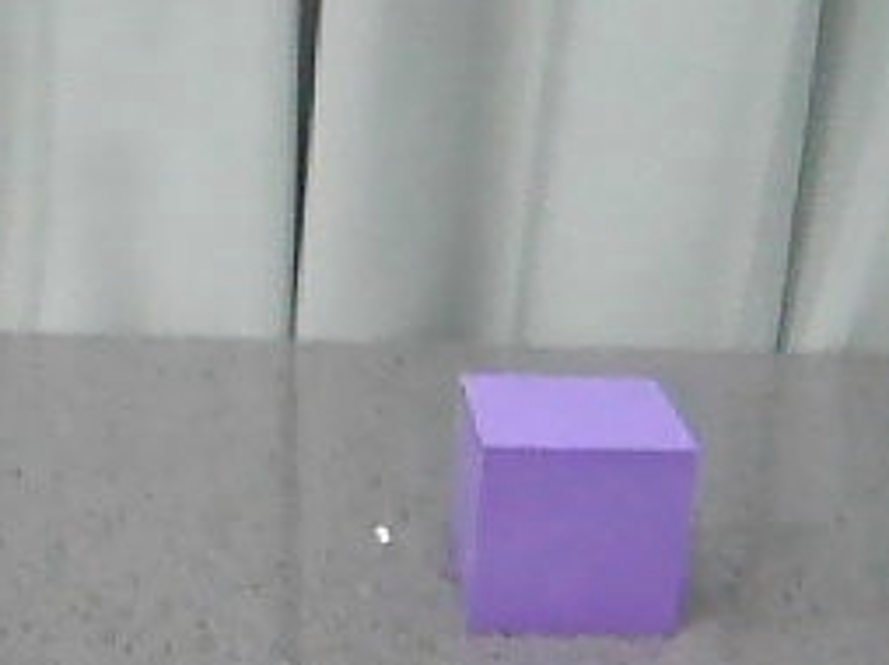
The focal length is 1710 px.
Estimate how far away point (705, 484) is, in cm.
60.5
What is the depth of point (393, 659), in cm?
48.0
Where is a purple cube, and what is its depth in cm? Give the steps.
Position in the image: (579, 467)
Edge pixels: (575, 379), (575, 631)
Size in pixels = 631 - 379 = 252 px
True size ≈ 7.6 cm
Distance = focal length * true size / size in pixels = 1710 * 7.6 / 252 = 51.6 cm
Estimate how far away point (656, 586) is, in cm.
49.2
